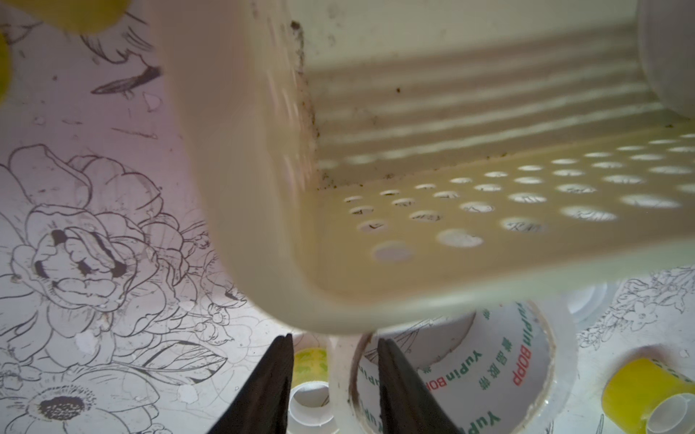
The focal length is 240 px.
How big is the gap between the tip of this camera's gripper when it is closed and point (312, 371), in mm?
42

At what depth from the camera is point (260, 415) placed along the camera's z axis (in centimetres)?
6.0

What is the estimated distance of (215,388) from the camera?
0.439ft

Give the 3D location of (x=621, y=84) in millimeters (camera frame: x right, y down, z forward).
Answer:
(133, -56, 113)

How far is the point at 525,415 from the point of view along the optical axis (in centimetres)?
10.2

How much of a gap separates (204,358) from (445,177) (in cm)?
14.7

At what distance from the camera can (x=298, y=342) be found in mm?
132

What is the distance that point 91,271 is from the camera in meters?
0.116

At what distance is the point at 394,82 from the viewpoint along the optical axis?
10.5 centimetres

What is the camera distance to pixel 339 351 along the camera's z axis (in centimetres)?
8.9

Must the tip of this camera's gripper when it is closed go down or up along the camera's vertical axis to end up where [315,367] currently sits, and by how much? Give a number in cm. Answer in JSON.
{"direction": "down", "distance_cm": 2.5}

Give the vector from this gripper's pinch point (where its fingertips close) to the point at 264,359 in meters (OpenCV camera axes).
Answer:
(-0.023, -0.006, -0.016)

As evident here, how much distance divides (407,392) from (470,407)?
3.31 inches

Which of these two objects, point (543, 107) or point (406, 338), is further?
point (406, 338)

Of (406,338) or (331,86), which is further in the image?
(406,338)

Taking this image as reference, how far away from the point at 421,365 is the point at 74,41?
21.9cm

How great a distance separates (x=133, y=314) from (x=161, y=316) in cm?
1.3

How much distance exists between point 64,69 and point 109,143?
3.0 centimetres

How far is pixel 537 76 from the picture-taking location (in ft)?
0.359

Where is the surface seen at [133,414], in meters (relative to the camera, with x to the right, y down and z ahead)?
(-0.111, 0.104, 0.133)

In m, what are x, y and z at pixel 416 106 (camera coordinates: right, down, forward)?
(0.036, -0.044, 0.108)

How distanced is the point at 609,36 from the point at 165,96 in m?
0.197

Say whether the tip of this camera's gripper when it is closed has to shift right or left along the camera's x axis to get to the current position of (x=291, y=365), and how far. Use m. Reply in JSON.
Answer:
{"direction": "left", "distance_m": 0.017}

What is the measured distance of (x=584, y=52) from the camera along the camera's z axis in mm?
109

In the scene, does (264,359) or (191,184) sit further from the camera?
(191,184)
